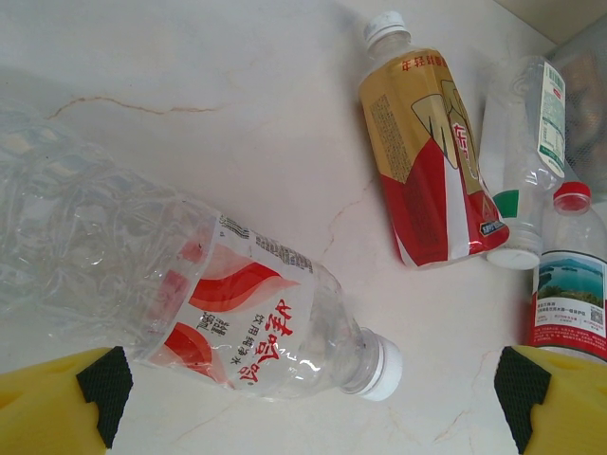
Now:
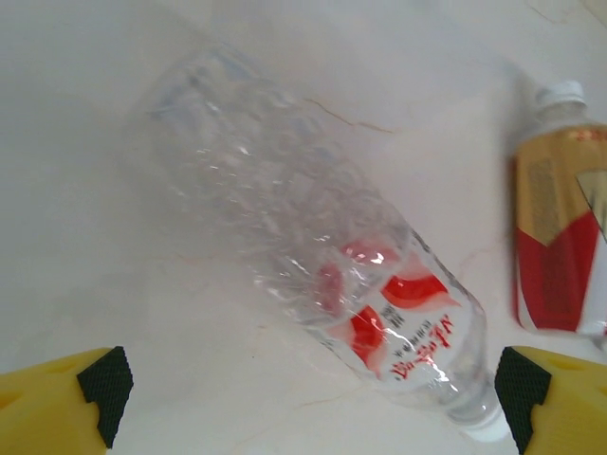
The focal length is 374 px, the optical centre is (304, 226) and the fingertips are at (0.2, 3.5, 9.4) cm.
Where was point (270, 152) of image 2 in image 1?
out of view
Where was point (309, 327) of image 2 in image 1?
[138, 361]
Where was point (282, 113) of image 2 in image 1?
out of view
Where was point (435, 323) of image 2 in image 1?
[270, 313]
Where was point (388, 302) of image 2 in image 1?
[203, 311]
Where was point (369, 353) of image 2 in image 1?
[207, 369]
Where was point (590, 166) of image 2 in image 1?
[421, 93]
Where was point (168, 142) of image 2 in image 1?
out of view
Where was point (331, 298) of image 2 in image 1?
[135, 328]
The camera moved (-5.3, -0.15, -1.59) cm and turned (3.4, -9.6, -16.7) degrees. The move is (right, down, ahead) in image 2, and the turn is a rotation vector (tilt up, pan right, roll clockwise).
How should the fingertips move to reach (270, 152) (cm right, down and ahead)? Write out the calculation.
Same point in image 1: out of view, so can't triangulate
Estimated depth ≈ 13.1 cm
Right of the camera = (x - centre x) · depth / focal length = (270 - 304) · 13.1 / 374 = -1.2 cm
Down from the camera = (y - centre y) · depth / focal length = (152 - 226) · 13.1 / 374 = -2.6 cm
Offset = (right, down, depth) - fingertips = (-1.2, -2.6, 13.1) - (0.2, 3.5, 9.4) = (-1.4, -6.1, 3.7) cm
If I closed now, would that point be between the fingertips? no
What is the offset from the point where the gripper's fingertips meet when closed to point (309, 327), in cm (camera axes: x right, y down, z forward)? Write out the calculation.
Same point in image 1: (138, 361)
Lens distortion: small
Without the rotation = (138, 361) rotated by (-3.4, 9.6, 16.7) degrees = (173, 334)
Parallax in x = 173 - 309 = -136 px
Pixels from centre = 173 - 304 = -131 px
Depth = (focal length · move right - pixels from centre · move ahead) / parallax = (374 · (-5.3) - (-131) · (-1.59)) / (-136) = (-1982.2 - 208.29) / (-136) = -2190.49 / (-136) = 16.1 cm
Right of the camera = (x - centre x) · depth / focal length = (309 - 304) · 16.1 / 374 = 0.2 cm
Down from the camera = (y - centre y) · depth / focal length = (327 - 226) · 16.1 / 374 = 4.3 cm
Offset = (right, down, depth) - fingertips = (0.2, 4.3, 16.1) - (0.2, 3.5, 9.4) = (0.0, 0.8, 6.7) cm
If I closed now, would that point be between the fingertips? no
